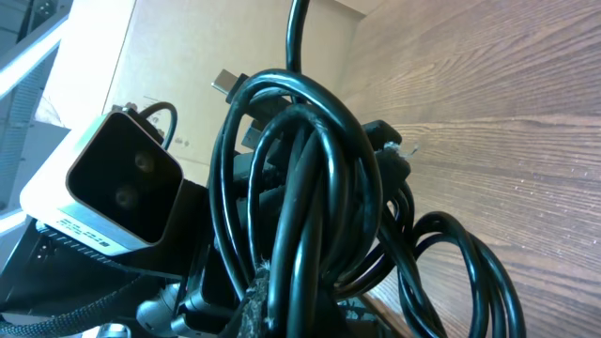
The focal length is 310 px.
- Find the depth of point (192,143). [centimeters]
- About 91.7 centimeters from the camera.
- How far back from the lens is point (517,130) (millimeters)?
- It's roughly 396 millimeters from the lens.
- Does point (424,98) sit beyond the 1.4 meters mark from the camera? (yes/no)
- No
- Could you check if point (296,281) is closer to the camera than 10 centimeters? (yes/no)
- Yes
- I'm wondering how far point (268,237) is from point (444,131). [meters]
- Roughly 0.489 meters.
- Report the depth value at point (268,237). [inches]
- Depth: 4.6 inches.
